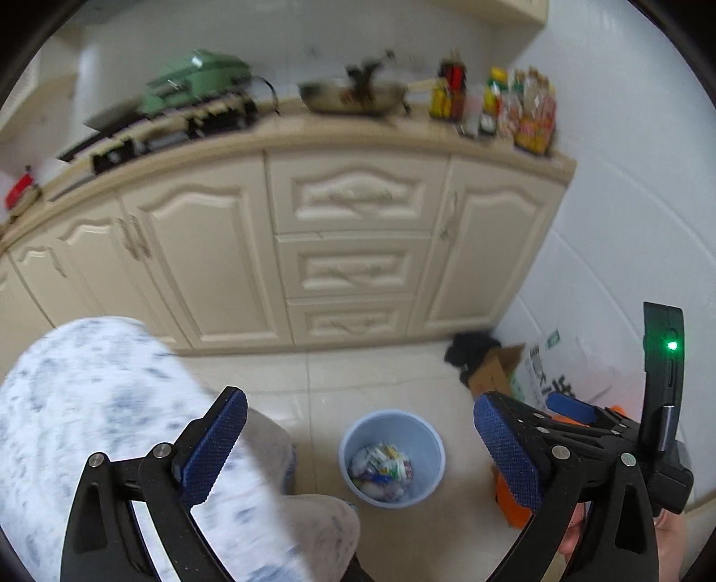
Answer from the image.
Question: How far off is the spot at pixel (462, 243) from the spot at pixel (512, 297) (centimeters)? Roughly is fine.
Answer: 37

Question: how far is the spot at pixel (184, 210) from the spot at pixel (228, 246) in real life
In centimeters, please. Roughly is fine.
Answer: 16

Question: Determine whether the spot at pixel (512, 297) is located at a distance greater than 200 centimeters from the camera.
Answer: Nope.

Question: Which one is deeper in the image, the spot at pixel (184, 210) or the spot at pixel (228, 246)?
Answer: spot at pixel (228, 246)

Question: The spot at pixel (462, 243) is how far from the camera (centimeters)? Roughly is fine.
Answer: 77

